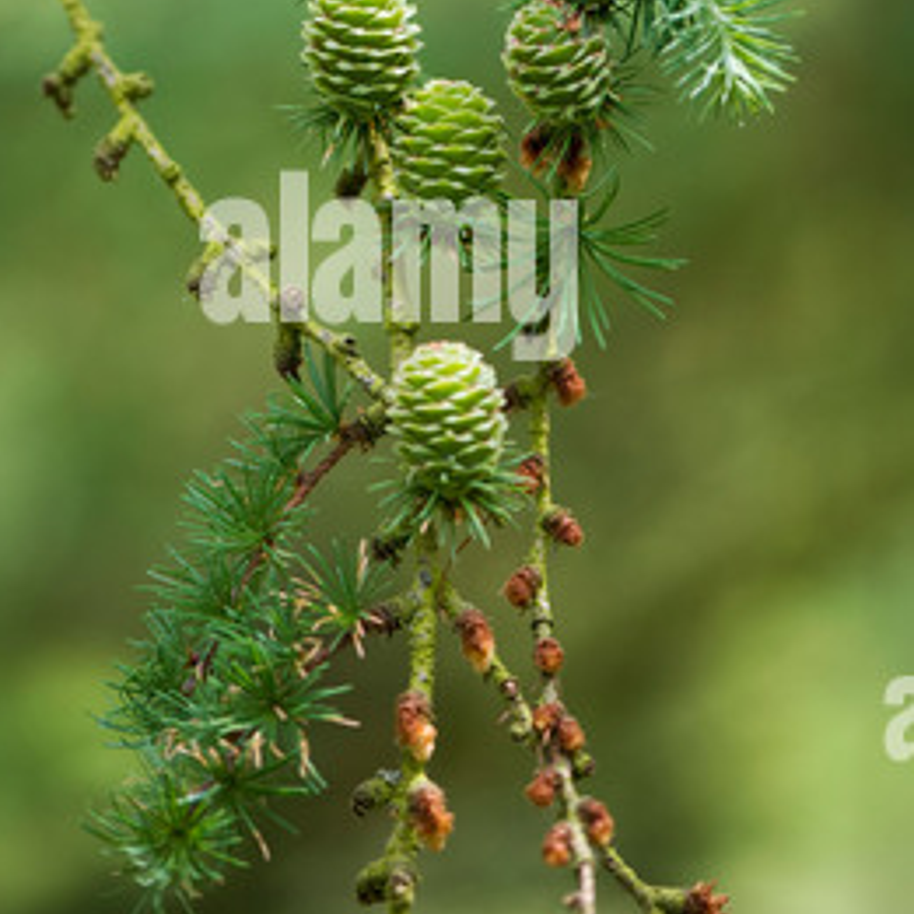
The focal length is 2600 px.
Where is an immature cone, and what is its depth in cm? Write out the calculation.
Location: (446, 418)
Opposite edges: (439, 341), (457, 499)
Apparent size = √((457 - 439)² + (499 - 341)²) = 159 px
Physical size ≈ 2.6 cm
Distance from the camera = focal length × physical size / apparent size = 2600 × 2.6 / 159 = 42.5 cm
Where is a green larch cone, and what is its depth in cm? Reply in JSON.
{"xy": [362, 43], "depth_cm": 46.3}
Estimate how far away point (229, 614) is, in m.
0.45
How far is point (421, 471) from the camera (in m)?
0.43
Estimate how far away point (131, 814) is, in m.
0.45
